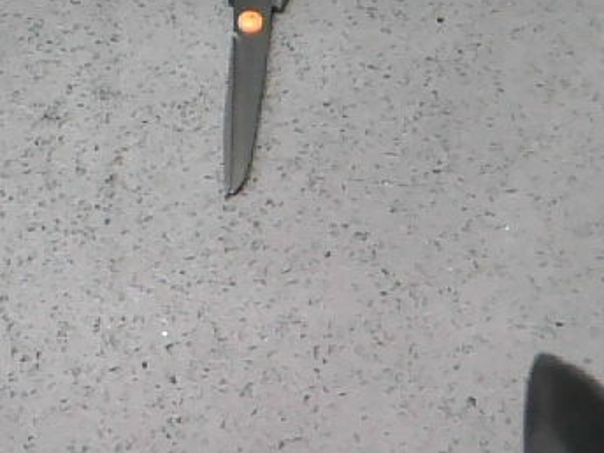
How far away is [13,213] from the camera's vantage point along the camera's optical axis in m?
0.289

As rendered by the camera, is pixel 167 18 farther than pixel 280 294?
Yes

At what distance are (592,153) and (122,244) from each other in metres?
0.184

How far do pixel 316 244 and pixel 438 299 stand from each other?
0.045 m

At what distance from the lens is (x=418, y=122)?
0.339m

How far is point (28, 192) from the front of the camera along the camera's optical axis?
29.4cm

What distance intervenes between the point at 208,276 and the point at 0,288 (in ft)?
0.220

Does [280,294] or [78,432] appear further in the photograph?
[280,294]

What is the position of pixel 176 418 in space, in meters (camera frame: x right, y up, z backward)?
(-0.038, -0.058, -0.260)

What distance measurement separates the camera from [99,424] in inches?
10.05

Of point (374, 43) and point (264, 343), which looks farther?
point (374, 43)

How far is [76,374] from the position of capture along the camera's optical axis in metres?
0.262

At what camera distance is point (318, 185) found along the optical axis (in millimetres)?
316

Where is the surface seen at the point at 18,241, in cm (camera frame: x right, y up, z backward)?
(-9.5, -0.5, -28.3)

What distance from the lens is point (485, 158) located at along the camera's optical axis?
1.096ft

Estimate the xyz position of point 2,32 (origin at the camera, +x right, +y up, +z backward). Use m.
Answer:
(-0.116, 0.075, -0.331)

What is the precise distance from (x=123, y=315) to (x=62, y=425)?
40 mm

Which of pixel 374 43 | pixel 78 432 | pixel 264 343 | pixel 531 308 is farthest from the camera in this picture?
pixel 374 43

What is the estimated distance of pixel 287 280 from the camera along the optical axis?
292 mm

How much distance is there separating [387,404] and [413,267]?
5.2 cm

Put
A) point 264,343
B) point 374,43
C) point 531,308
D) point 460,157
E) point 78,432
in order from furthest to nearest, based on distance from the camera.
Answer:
point 374,43
point 460,157
point 531,308
point 264,343
point 78,432

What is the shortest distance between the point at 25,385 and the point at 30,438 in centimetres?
1.7

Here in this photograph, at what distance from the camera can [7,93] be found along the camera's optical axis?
1.035 ft
